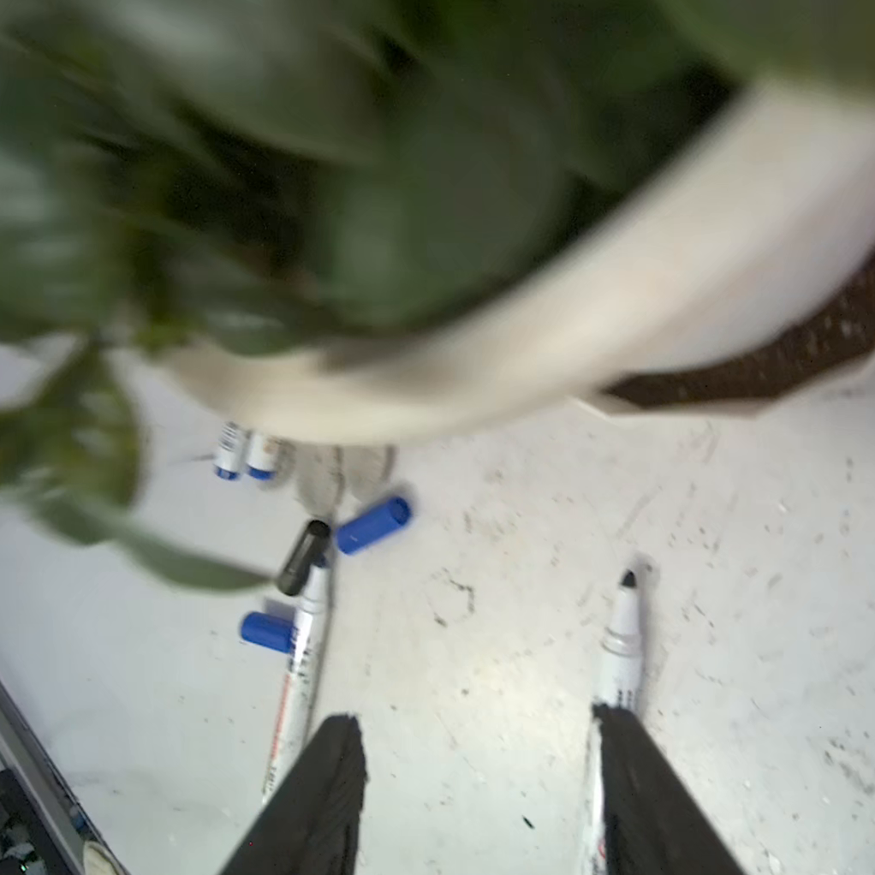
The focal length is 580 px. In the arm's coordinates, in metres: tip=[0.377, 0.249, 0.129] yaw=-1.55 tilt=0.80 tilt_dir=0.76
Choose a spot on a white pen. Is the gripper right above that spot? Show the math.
White pen: at (622, 639)
Where the gripper would land: (662, 607)
Offset right in the image ≈ -0.014 m
Offset up in the image ≈ -0.012 m
Image right, in the arm's axes = (cos(yaw), sin(yaw)) = (cos(-1.55), sin(-1.55)) = (0.021, -1.000)
Image up, in the arm's axes = (-sin(yaw), cos(yaw)) = (1.000, 0.021)
Move = offset right × image right + offset up × image up = -0.014 × (0.021, -1.000) + (-0.012) × (1.000, 0.021) = (-0.012, 0.014) m
Goal = tip + move = (0.377, 0.249) + (-0.012, 0.014) = (0.365, 0.263) m
Distance to move = √((-0.012)² + 0.014²) = 0.018 m
Lined up (within 0.02 m)? 0.018 < 0.02, so yes
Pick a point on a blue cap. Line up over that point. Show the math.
Blue cap: at (382, 519)
Where the gripper would land: (662, 607)
Offset right in the image ≈ -0.115 m
Offset up in the image ≈ 0.022 m
Image right, in the arm's axes = (cos(yaw), sin(yaw)) = (cos(-1.55), sin(-1.55)) = (0.021, -1.000)
Image up, in the arm's axes = (-sin(yaw), cos(yaw)) = (1.000, 0.021)
Move = offset right × image right + offset up × image up = -0.115 × (0.021, -1.000) + 0.022 × (1.000, 0.021) = (0.020, 0.115) m
Goal = tip + move = (0.377, 0.249) + (0.020, 0.115) = (0.397, 0.364) m
Distance to move = √(0.020² + 0.115²) = 0.117 m
Lined up already (within 0.02 m)? 0.117 ≥ 0.02, so no
